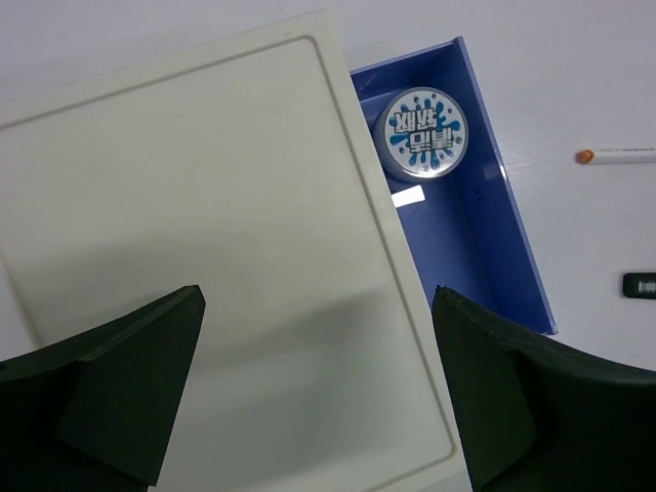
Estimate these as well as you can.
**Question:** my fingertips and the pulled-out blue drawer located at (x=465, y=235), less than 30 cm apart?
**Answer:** yes

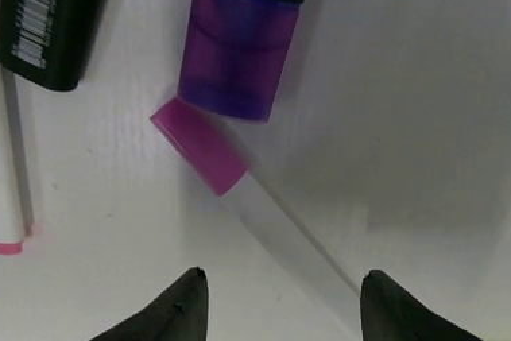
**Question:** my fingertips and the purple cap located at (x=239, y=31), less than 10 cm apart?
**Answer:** yes

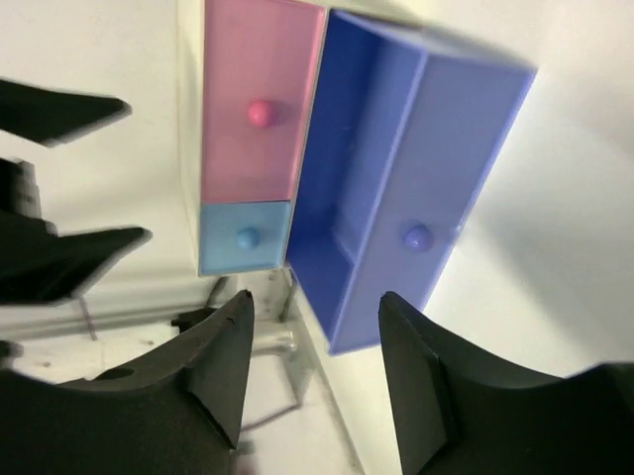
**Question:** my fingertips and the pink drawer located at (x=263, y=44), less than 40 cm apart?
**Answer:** yes

